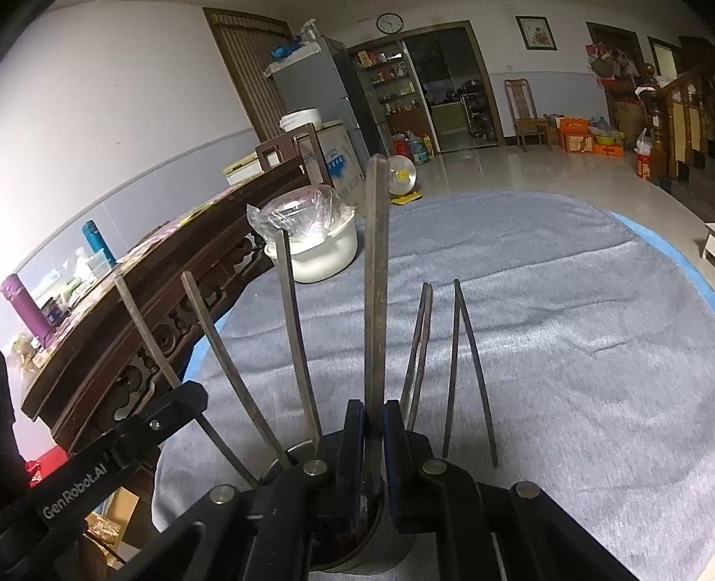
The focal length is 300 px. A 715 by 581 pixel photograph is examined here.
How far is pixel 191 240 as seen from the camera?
0.54 m

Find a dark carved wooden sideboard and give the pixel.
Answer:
(131, 326)

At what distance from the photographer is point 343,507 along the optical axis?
0.203 feet

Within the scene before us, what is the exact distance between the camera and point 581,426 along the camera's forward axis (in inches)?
7.19

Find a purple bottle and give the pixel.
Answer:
[22,309]

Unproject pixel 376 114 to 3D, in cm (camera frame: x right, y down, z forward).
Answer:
(21.7, -218.9, 327.5)

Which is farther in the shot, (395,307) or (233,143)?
(233,143)

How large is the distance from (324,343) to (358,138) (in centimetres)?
270.4

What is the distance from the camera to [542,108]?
3.08 m

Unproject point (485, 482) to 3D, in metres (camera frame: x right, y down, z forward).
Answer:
(0.099, 0.145, 0.183)

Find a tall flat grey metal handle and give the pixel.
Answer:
(376, 287)

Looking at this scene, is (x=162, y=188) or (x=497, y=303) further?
(x=162, y=188)

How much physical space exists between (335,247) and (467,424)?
36.4cm

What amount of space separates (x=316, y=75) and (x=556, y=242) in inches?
112.62

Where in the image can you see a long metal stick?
(153, 344)

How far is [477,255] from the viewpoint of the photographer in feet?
1.47

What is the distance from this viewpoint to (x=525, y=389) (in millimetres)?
236

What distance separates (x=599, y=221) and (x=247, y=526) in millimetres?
626

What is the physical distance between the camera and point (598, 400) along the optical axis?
193 millimetres

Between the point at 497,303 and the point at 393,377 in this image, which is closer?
the point at 393,377

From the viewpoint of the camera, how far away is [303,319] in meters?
0.46
